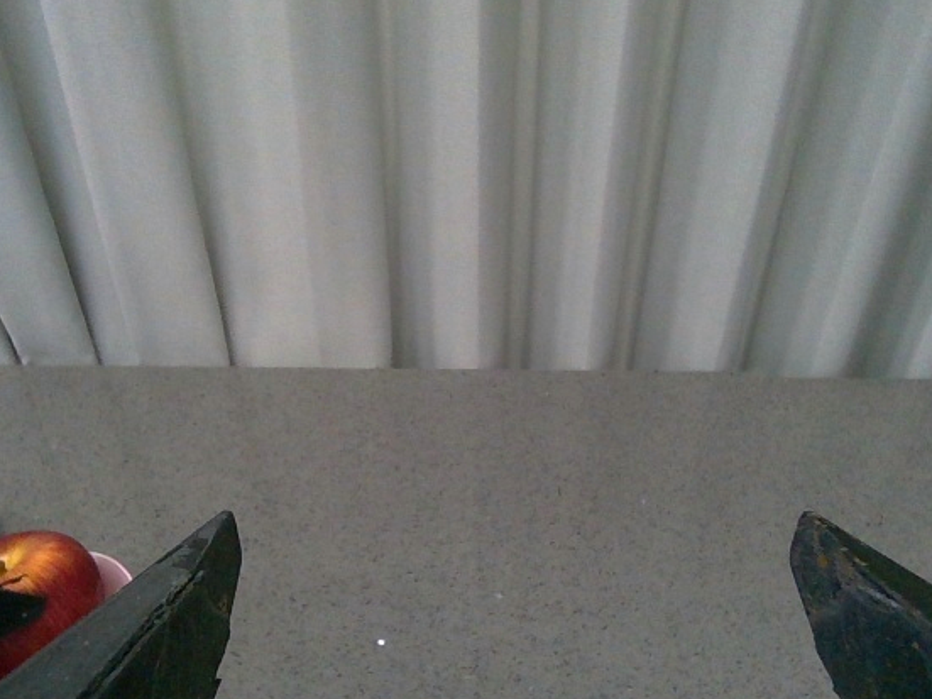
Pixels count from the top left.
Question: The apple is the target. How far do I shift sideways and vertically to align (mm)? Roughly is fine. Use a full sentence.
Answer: Lining the jaws up with the apple requires a translation of 229 millimetres to the left and 197 millimetres down.

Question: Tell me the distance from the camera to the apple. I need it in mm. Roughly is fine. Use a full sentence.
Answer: The z-distance from the camera to the apple is 360 millimetres.

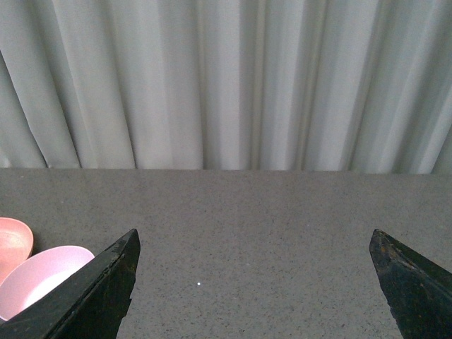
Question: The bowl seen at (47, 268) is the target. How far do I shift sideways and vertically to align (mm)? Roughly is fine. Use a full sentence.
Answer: Lining the jaws up with the bowl seen at (47, 268) requires a translation of 276 millimetres to the left and 263 millimetres down.

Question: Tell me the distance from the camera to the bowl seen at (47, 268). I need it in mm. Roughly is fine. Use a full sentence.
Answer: The z-distance from the camera to the bowl seen at (47, 268) is 416 millimetres.

